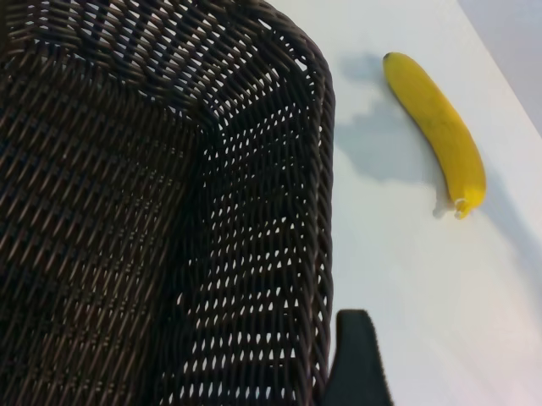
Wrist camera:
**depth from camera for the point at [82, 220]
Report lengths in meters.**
0.24

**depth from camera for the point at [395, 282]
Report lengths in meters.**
0.37

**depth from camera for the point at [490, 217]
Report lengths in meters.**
0.50

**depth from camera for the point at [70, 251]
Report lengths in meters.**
0.23

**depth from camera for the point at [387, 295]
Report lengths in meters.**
0.36

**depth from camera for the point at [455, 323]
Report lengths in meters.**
0.40

